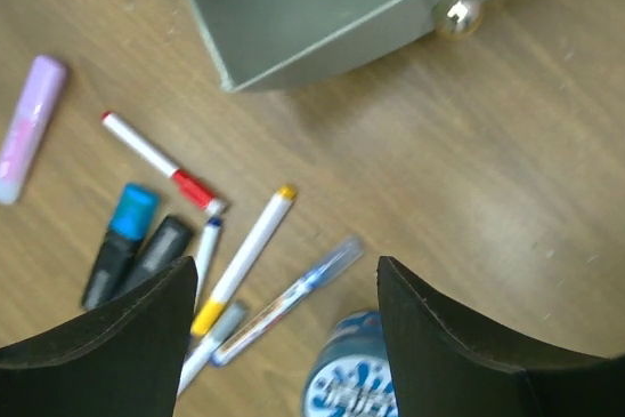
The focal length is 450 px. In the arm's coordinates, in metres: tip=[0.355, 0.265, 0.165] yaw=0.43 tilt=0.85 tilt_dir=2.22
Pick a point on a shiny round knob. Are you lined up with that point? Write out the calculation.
Shiny round knob: at (457, 11)
Going straight down, the gripper lands at: (348, 228)
Error right in the image ≈ 0.062 m
Error up in the image ≈ 0.107 m
Image right, in the arm's axes = (cos(yaw), sin(yaw)) = (cos(0.43), sin(0.43)) = (0.909, 0.417)
Image up, in the arm's axes = (-sin(yaw), cos(yaw)) = (-0.417, 0.909)
Move = error right * image right + error up * image up = 0.062 * (0.909, 0.417) + 0.107 * (-0.417, 0.909) = (0.012, 0.123) m
Goal = tip + move = (0.355, 0.265) + (0.012, 0.123) = (0.367, 0.388) m
Distance to move = sqrt(0.012^2 + 0.123^2) = 0.124 m
Lined up (within 0.02 m)? 0.124 >= 0.02, so no
